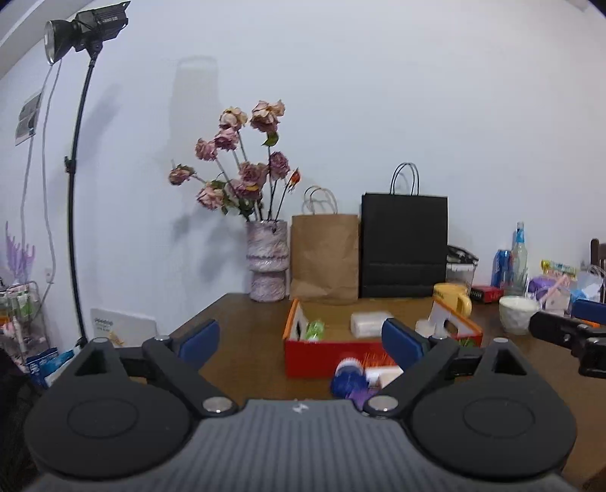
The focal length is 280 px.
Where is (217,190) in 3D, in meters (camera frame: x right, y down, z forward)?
(-0.226, -0.167, 0.722)

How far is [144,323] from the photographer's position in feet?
3.348

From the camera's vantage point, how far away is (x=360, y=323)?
1.836ft

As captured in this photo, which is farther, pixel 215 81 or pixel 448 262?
pixel 215 81

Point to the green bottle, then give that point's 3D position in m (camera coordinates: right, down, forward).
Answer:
[314, 329], at (0.024, 0.150, 0.539)

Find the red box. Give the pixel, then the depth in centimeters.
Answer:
[322, 358], 40.0 centimeters

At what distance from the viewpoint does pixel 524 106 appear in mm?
734

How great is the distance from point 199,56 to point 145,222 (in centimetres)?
70.2

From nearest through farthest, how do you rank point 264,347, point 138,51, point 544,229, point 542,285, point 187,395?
1. point 187,395
2. point 264,347
3. point 542,285
4. point 544,229
5. point 138,51

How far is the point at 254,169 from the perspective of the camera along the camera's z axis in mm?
689

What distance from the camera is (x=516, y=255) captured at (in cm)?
78.2

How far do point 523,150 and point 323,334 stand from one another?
3.205 feet

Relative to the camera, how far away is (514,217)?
0.803 m

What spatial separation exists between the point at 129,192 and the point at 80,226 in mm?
370

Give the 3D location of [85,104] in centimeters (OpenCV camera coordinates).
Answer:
(-109.2, -74.7, 95.9)

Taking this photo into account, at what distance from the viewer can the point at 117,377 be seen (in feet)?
0.198

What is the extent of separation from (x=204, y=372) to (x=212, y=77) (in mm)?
990

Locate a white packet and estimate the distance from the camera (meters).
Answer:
(369,322), 0.559 meters

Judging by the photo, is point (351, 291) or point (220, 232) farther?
point (220, 232)

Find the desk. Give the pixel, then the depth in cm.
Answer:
(242, 340), 55.3 cm

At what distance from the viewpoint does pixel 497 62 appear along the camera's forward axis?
72.5 centimetres
